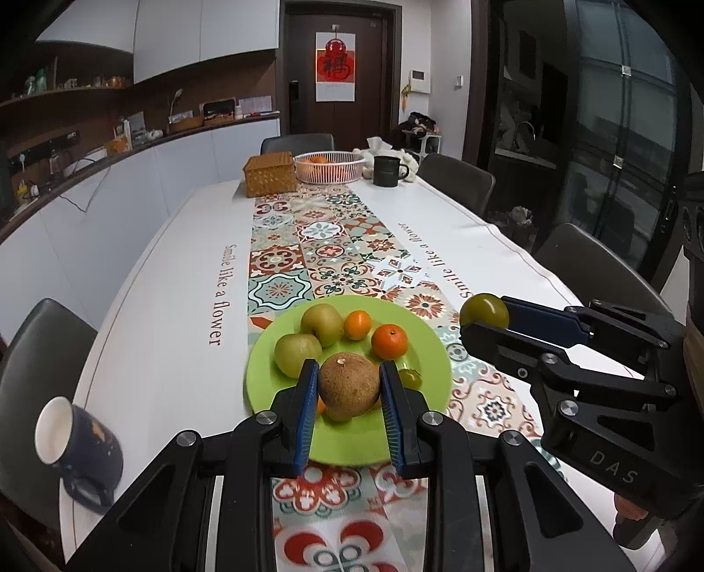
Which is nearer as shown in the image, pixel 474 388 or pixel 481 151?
pixel 474 388

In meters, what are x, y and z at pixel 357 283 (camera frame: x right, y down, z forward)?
(0.012, -0.024, 0.417)

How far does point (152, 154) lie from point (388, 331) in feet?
6.16

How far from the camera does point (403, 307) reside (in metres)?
0.34

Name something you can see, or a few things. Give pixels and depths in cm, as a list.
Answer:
- white basket [330,168]: 77.8 cm
- green plate [264,352]: 28.6 cm
- brown russet pear [349,386]: 10.0 cm

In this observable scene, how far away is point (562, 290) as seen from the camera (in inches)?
16.19

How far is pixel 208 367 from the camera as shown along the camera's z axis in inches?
11.34

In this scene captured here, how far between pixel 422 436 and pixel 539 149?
321.6 cm

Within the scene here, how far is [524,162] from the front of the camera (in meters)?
1.71

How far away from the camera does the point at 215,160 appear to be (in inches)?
58.06

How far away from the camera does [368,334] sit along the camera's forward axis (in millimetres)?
325

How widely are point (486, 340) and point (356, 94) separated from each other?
2425 millimetres

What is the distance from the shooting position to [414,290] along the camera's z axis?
0.41 meters

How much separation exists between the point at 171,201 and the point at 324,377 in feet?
6.62

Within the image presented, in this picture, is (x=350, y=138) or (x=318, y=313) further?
(x=350, y=138)

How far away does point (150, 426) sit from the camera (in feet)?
0.71

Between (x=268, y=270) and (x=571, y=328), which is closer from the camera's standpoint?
(x=571, y=328)

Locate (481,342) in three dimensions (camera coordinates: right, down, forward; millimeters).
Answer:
(61, 20, 113)
